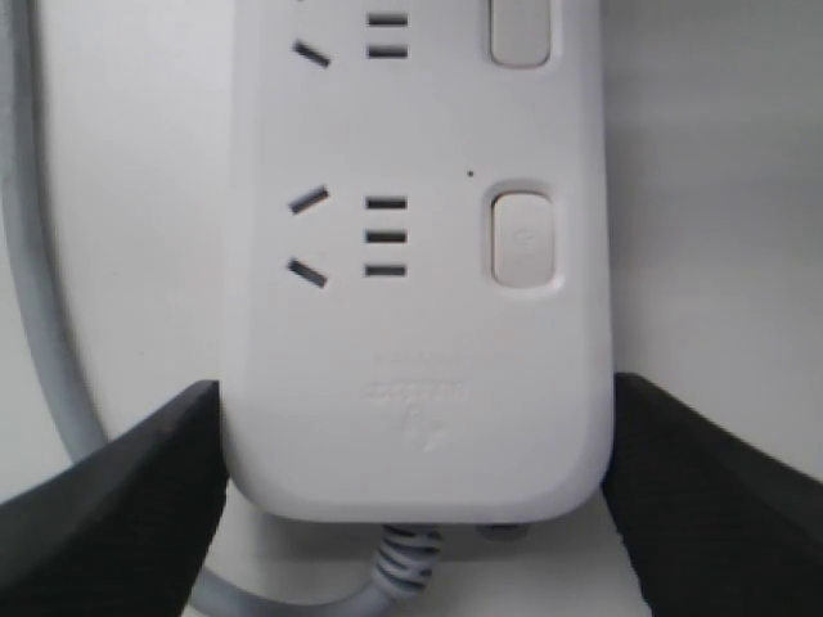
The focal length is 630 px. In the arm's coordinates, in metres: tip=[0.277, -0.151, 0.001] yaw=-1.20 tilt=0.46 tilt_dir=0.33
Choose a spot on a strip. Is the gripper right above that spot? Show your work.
Strip: at (412, 387)
Going straight down, the gripper lands at: (418, 448)
Gap right in the image ≈ -0.002 m
Gap up in the image ≈ 0.012 m
Image right, in the arm's axes = (cos(yaw), sin(yaw)) = (cos(-1.20), sin(-1.20)) = (0.362, -0.932)
Image up, in the arm's axes = (-sin(yaw), cos(yaw)) = (0.932, 0.362)
Move = gap right × image right + gap up × image up = -0.002 × (0.362, -0.932) + 0.012 × (0.932, 0.362) = (0.010, 0.006) m
Goal = tip + move = (0.277, -0.151) + (0.010, 0.006) = (0.287, -0.145) m
Distance to move = √(0.010² + 0.006²) = 0.012 m
Lined up (within 0.02 m)? 0.012 < 0.02, so yes
